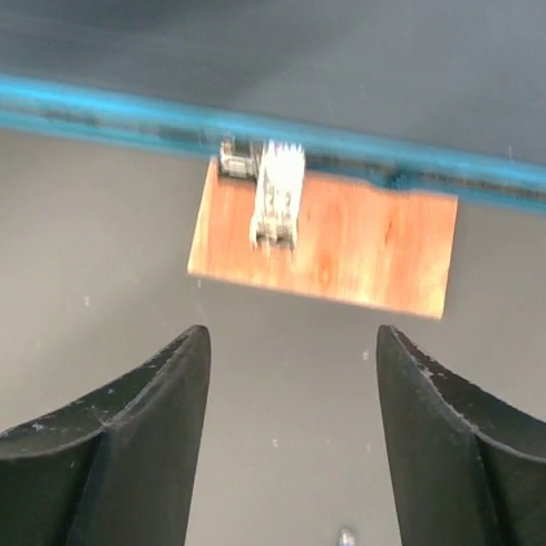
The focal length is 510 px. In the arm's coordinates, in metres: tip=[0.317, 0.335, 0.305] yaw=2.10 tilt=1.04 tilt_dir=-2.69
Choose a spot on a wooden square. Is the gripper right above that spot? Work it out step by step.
Wooden square: at (374, 246)
Spot straight below the gripper: (252, 343)
Gap right in the image ≈ 0.102 m
Gap up in the image ≈ 0.084 m
Image right, in the arm's axes = (cos(yaw), sin(yaw)) = (cos(2.10), sin(2.10)) = (-0.505, 0.863)
Image up, in the arm's axes = (-sin(yaw), cos(yaw)) = (-0.863, -0.505)
Move = gap right * image right + gap up * image up = 0.102 * (-0.505, 0.863) + 0.084 * (-0.863, -0.505) = (-0.124, 0.046) m
Target = tip + move = (0.317, 0.335) + (-0.124, 0.046) = (0.193, 0.381) m
Distance to move = sqrt((-0.124)^2 + 0.046^2) = 0.132 m
Lined up (within 0.02 m)? 0.132 >= 0.02, so no
